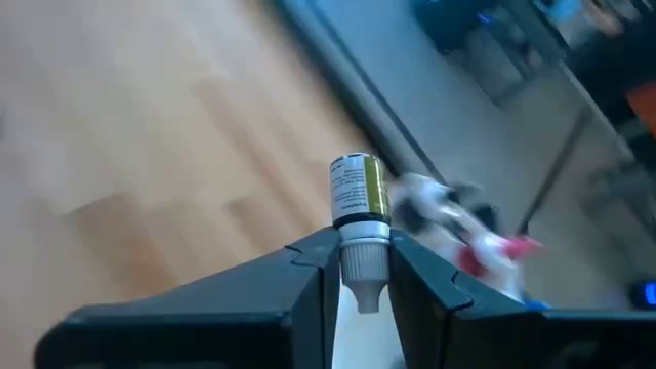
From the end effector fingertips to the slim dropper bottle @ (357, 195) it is 1.7 centimetres.
